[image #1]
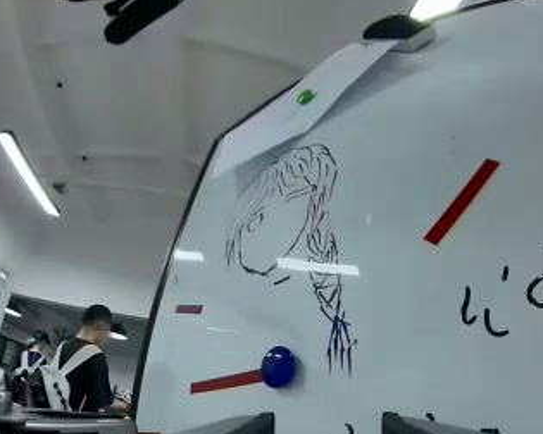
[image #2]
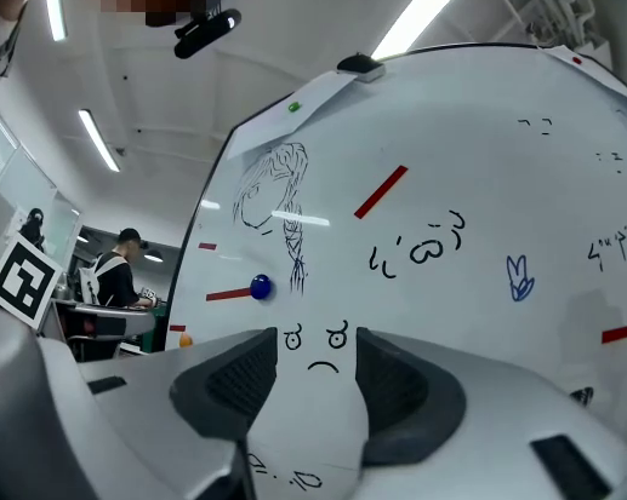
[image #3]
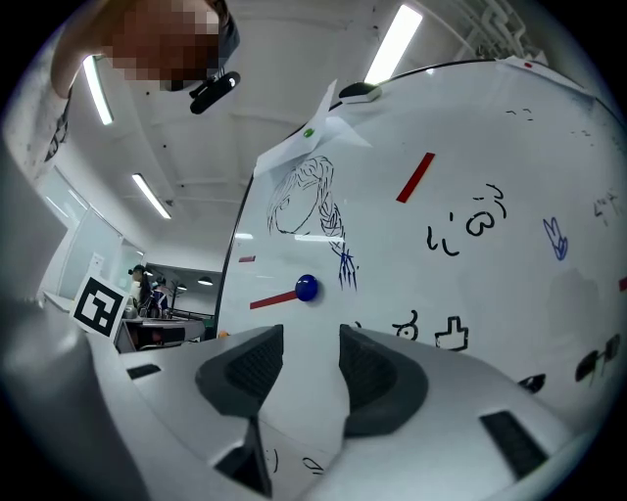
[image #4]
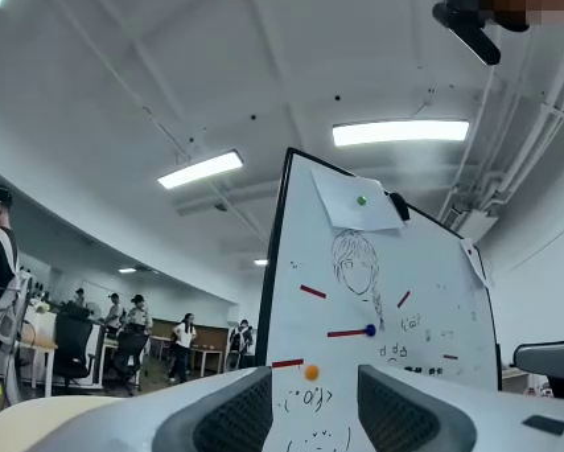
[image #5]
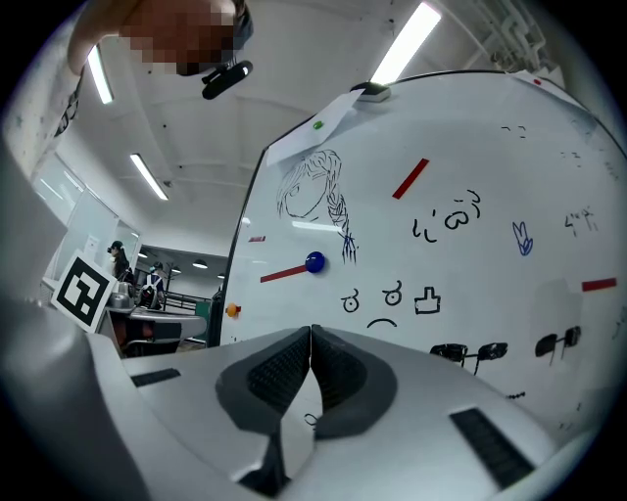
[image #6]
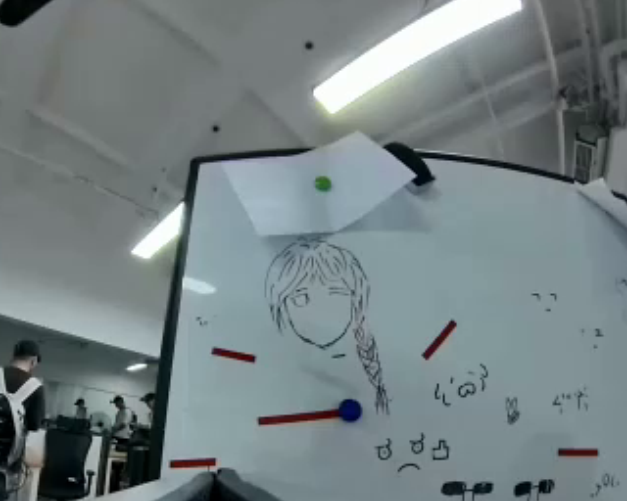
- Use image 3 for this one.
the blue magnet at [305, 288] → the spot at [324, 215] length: 3.8 inches
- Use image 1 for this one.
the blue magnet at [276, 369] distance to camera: 6.1 inches
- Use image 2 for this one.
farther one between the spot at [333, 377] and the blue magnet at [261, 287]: The blue magnet at [261, 287]
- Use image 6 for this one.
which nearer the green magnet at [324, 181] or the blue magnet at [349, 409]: The blue magnet
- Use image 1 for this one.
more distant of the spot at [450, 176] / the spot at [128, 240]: The spot at [128, 240]
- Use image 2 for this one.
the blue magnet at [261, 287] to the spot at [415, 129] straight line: 10.8 inches
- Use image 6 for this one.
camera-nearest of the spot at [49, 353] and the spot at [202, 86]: The spot at [202, 86]
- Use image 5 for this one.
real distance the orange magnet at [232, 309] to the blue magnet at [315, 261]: 8.0 inches
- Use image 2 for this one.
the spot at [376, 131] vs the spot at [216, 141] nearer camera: The spot at [376, 131]
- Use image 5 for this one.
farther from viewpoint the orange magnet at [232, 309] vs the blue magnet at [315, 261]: The orange magnet
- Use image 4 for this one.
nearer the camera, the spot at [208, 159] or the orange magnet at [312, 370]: The orange magnet at [312, 370]
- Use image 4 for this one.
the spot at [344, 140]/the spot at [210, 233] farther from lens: The spot at [210, 233]
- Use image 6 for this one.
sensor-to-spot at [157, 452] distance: 11.2 inches
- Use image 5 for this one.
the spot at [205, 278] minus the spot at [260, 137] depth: 64.1 inches
